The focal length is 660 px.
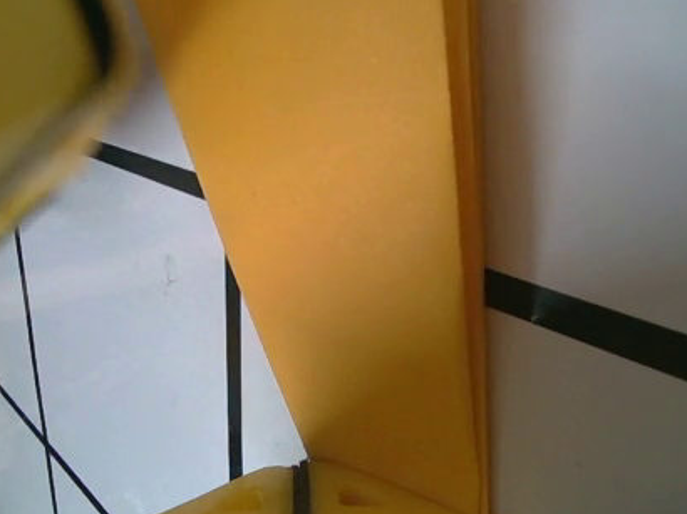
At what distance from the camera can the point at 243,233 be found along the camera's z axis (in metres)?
0.08

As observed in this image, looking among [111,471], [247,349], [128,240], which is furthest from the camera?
[111,471]

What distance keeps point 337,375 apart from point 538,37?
0.04 meters

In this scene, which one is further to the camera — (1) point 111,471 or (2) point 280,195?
(1) point 111,471

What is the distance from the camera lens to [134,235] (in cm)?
12.3

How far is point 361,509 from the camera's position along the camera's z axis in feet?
0.25

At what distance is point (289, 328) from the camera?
8.4cm

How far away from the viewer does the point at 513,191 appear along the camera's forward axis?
0.06m

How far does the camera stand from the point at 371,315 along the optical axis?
2.87 inches

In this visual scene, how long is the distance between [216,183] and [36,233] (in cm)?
10.2

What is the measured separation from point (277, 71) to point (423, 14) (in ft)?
0.06

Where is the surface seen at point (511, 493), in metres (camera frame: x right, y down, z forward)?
(0.018, 0.026, 0.073)

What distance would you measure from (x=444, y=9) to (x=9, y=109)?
0.115ft

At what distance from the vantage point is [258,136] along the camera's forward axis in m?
0.07

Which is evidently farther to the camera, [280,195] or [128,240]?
[128,240]

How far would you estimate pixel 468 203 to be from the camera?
62 millimetres

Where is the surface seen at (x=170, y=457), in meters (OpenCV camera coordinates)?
(-0.036, 0.041, 0.134)

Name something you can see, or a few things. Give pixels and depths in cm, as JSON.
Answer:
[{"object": "folded paper", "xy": [322, 183], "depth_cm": 7.0}]
